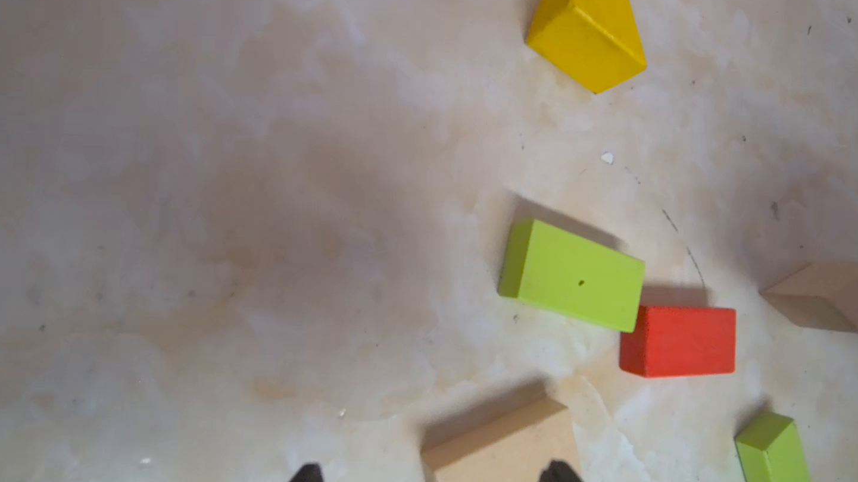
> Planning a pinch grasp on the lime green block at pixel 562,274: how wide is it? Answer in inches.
1.2 inches, roughly.
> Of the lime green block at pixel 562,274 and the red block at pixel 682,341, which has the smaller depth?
The lime green block, it seems.
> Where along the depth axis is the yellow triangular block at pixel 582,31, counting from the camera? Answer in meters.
I'd estimate 0.152 meters.
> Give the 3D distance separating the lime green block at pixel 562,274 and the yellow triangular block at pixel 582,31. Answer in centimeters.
Looks like 8.6 centimeters.
